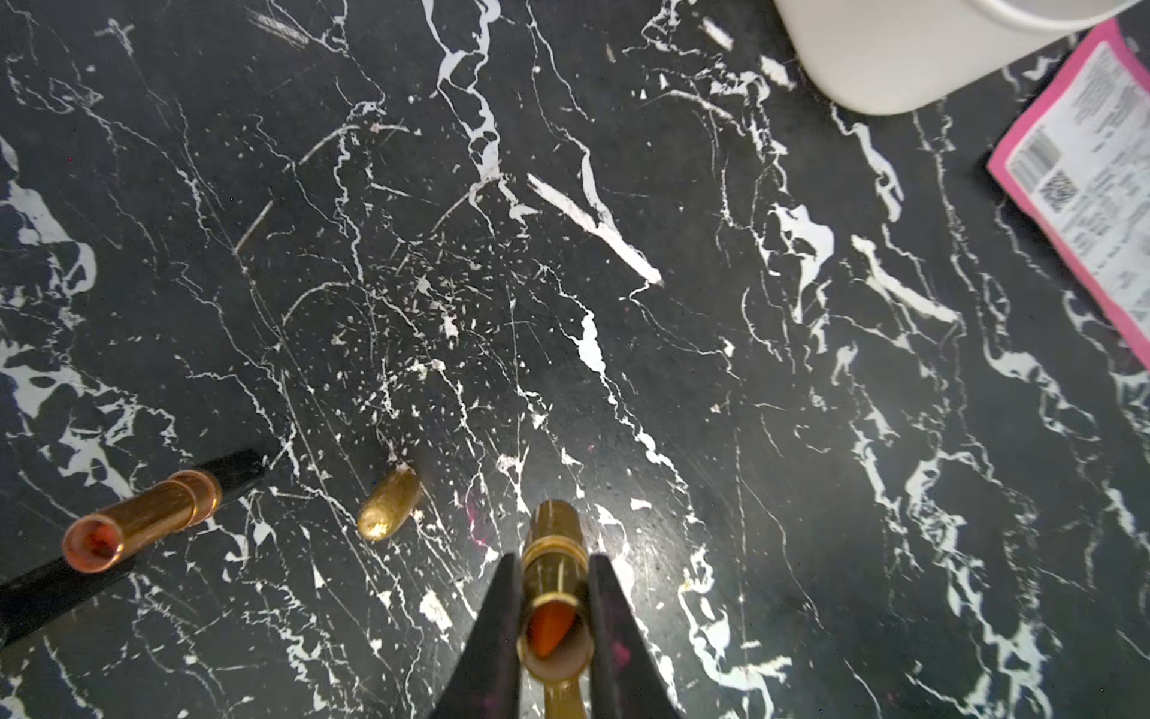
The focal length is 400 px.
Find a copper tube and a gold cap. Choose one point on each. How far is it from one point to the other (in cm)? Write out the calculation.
Copper tube: pixel (142, 516), depth: about 13.1 cm
Gold cap: pixel (392, 513), depth: about 16.0 cm
Gap in the image plane: about 7.0 cm
Depth gap = 16.0 - 13.1 = 2.9 cm
Total distance = sqrt(gap in the image plane^2 + depth gap^2) = sqrt(7.0^2 + 2.9^2) = 7.6 cm
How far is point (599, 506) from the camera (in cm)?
20.1
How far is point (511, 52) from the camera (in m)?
0.190
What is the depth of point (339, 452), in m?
0.189
